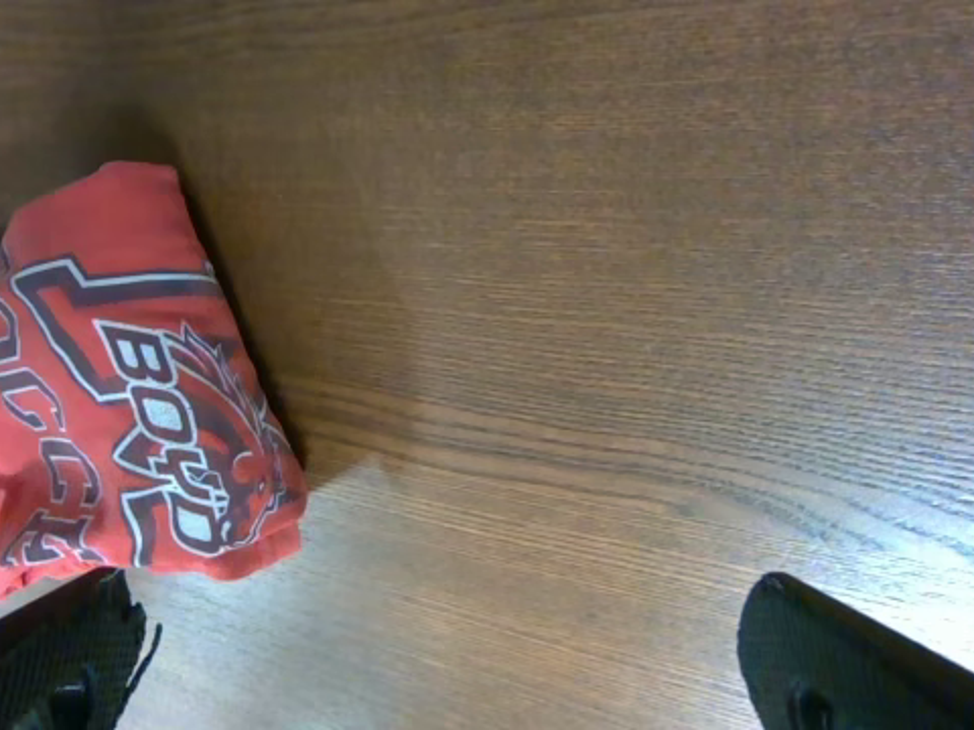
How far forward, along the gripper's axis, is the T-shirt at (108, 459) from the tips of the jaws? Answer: 6.3 in
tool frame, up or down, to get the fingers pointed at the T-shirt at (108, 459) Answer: down
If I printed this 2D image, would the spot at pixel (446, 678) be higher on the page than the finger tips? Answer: no
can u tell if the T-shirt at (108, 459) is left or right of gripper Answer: left
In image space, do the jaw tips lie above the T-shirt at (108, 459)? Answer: no
